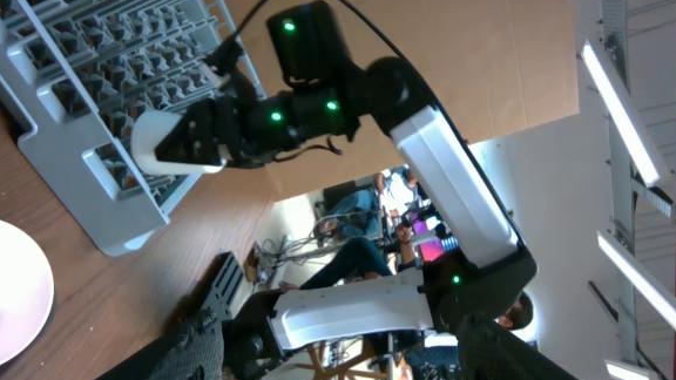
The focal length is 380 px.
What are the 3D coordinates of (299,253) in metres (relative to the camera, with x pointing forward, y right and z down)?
(3.246, -0.325, 0.545)

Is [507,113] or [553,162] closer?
[507,113]

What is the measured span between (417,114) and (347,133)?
0.07m

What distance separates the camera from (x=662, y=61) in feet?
8.97

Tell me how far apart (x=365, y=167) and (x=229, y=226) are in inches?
15.79

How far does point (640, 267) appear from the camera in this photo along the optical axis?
10.051 feet

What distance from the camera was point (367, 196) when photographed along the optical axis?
3.72m

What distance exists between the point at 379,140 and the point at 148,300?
646mm

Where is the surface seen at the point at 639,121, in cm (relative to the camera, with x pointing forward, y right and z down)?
(269.4, 215.0, -49.0)

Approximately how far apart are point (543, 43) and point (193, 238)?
81.0 centimetres

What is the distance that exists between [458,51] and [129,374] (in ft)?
2.95

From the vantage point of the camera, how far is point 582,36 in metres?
3.01

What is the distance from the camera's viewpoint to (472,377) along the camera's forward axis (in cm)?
8.9

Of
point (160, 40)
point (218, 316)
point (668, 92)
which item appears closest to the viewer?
point (218, 316)

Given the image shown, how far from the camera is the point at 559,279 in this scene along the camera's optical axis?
3.83 meters

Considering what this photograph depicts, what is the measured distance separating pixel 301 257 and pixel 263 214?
2.32 m

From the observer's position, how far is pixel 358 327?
467 mm

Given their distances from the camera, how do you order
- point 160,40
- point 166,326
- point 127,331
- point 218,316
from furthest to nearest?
point 160,40
point 218,316
point 166,326
point 127,331

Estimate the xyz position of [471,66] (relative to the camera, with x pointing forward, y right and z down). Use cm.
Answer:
(85.1, 29.7, -27.6)

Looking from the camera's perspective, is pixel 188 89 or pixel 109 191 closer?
pixel 109 191

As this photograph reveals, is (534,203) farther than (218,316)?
Yes

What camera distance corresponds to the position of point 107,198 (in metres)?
0.42

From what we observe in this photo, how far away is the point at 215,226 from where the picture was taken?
27.92 inches
